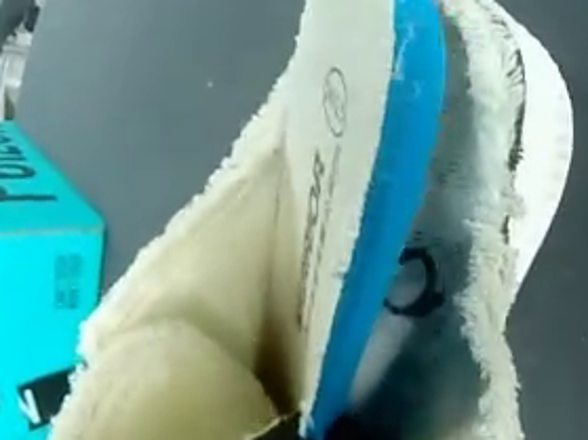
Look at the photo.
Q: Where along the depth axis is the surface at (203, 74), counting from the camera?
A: approximately 0.24 meters
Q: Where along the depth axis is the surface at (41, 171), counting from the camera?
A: approximately 0.37 meters
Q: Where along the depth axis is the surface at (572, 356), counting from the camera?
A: approximately 0.12 meters
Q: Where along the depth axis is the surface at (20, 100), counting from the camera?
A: approximately 0.53 meters
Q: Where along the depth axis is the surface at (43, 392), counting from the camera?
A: approximately 0.31 meters
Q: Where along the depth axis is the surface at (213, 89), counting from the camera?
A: approximately 0.24 meters
